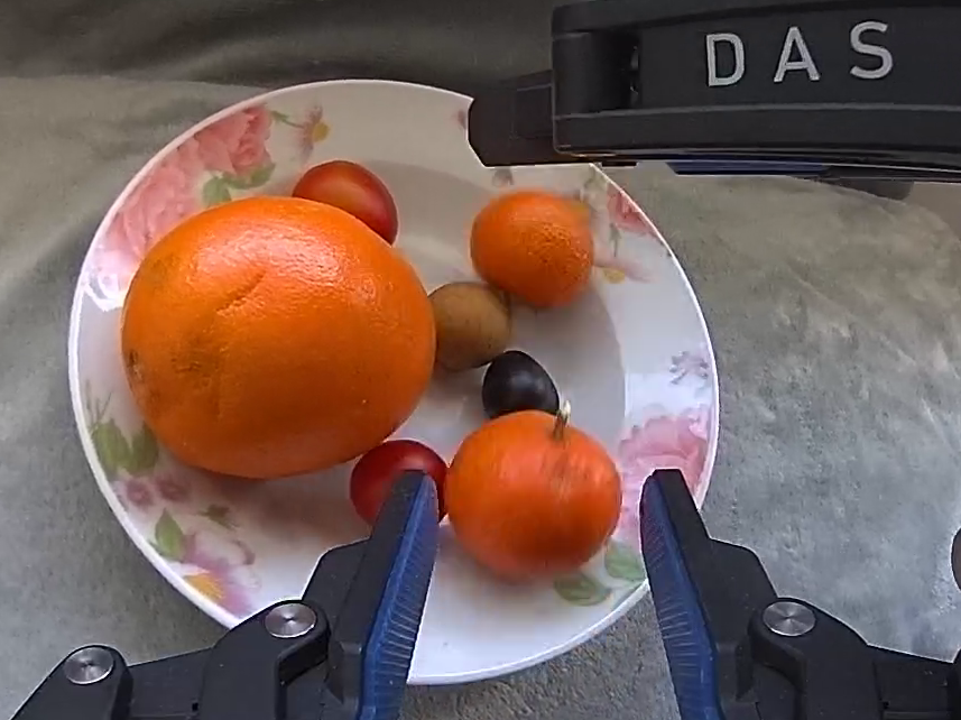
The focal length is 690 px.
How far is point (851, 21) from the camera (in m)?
0.061
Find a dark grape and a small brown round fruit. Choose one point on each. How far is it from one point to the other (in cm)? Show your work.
Dark grape: pixel (518, 382), depth ≈ 18.8 cm
Small brown round fruit: pixel (469, 312), depth ≈ 19.1 cm
Gap across the image ≈ 2.4 cm
Depth gap = 19.1 − 18.8 = 0.3 cm
Distance = √(gap across the image² + depth gap²) = √(2.4² + 0.3²) = 2.4 cm
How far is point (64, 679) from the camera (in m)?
0.062
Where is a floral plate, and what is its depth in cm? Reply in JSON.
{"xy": [630, 358], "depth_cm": 21.0}
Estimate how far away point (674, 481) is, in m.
0.112
